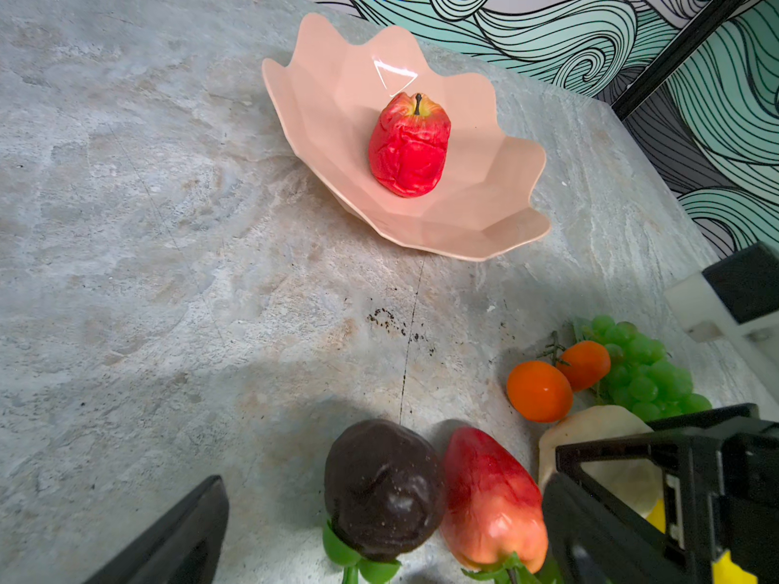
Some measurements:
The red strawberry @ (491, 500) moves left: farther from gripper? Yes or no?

no

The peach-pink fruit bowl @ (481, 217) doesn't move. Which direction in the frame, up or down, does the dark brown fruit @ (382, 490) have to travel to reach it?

up

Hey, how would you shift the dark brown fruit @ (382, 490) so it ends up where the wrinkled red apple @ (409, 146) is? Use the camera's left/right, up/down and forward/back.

right: 2.0cm, then up: 18.9cm, then forward: 11.8cm

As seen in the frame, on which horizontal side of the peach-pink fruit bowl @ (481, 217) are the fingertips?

left

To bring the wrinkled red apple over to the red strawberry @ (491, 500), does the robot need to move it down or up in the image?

down

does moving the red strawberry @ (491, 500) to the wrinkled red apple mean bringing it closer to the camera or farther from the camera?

farther

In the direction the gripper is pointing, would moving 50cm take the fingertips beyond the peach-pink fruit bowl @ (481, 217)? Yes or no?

yes

